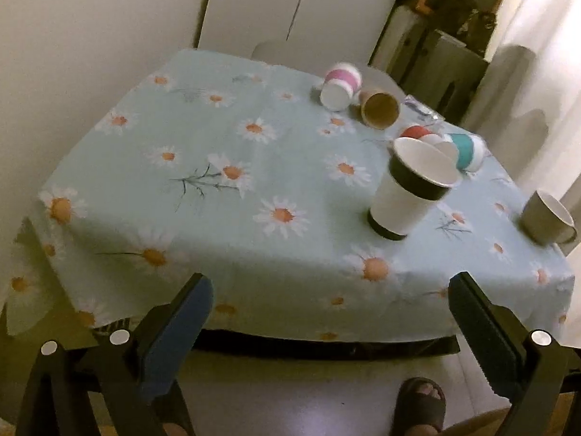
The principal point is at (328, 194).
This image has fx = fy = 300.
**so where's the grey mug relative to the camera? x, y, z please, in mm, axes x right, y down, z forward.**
362, 40, 397

